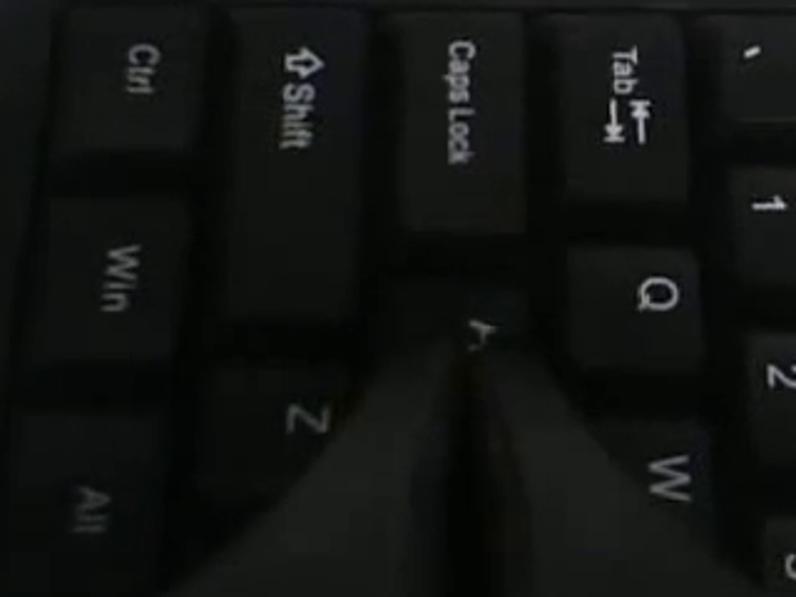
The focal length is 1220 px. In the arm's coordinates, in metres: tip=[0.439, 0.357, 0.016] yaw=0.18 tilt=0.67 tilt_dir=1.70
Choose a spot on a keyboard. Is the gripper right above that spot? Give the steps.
Keyboard: pixel (792, 220)
Going straight down, the gripper lands at: (446, 496)
Gap right in the picture ~ 0.038 m
Gap up in the picture ~ 0.030 m
Picture right, in the arm's axes = (cos(yaw), sin(yaw)) = (cos(0.18), sin(0.18)) = (0.984, 0.179)
Picture up, in the arm's axes = (-sin(yaw), cos(yaw)) = (-0.179, 0.984)
Move = gap right * picture right + gap up * picture up = 0.038 * (0.984, 0.179) + 0.030 * (-0.179, 0.984) = (0.032, 0.036) m
New position = tip + move = (0.439, 0.357) + (0.032, 0.036) = (0.471, 0.393) m
Distance to move = sqrt(0.032**2 + 0.036**2) = 0.048 m
Lined up (within 0.02 m)? 0.048 >= 0.02, so no
